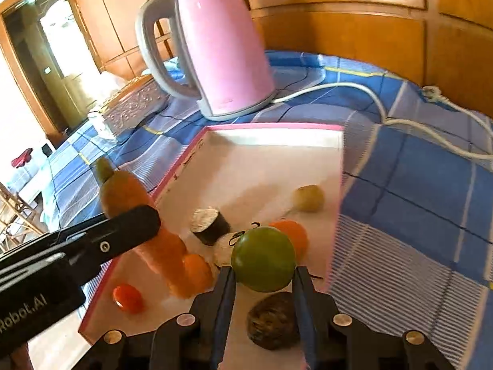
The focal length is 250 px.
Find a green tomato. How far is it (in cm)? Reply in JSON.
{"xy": [263, 257], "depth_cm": 11.2}
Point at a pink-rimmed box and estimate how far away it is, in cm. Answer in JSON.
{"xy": [245, 171], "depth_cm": 28.6}
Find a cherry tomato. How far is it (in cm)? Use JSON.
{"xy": [127, 297], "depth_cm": 18.0}
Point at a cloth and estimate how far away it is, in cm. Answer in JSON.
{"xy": [471, 253], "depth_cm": 16.6}
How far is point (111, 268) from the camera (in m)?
0.20
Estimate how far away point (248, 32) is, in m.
0.30
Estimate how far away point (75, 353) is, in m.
0.17
